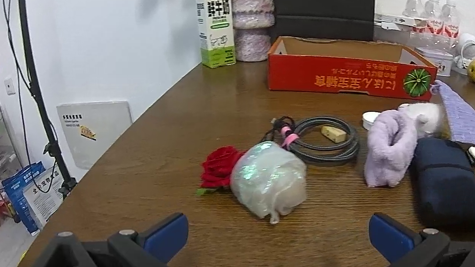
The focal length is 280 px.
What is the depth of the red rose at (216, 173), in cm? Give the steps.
Real size ≈ 4.7 cm
Edges: (209, 189), (229, 145)
Apparent size = √((229 − 209)² + (189 − 145)²) = 48 px
Depth = focal length × real size ÷ apparent size = 280 × 4.7 ÷ 48 = 27.4 cm
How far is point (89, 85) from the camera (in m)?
0.910
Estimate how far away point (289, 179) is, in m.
0.218
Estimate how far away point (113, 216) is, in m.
0.240
